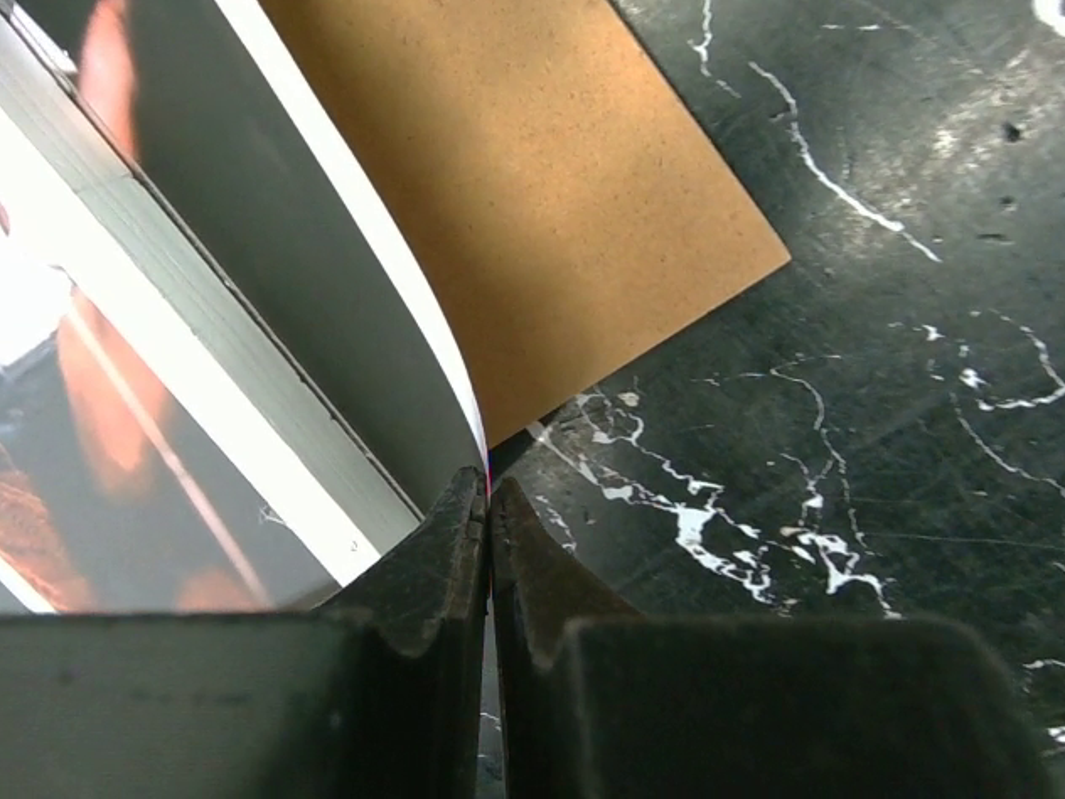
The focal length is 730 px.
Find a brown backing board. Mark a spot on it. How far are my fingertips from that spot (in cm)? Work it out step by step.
Where the fingertips would meet: at (487, 488), depth ≈ 14.9 cm
Brown backing board: at (583, 225), depth ≈ 15.9 cm
Ahead = object depth - fingertip depth = 15.9 - 14.9 = 1.0 cm
Right of the fingertips ≈ 2.1 cm
Down from the fingertips ≈ -5.6 cm
Straight-line distance = √(ahead² + right² + down²) = √(1.0² + 2.1² + (-5.6)²) = 6.1 cm
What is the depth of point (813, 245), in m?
0.15
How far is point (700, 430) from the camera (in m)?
0.18
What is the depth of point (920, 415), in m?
0.16
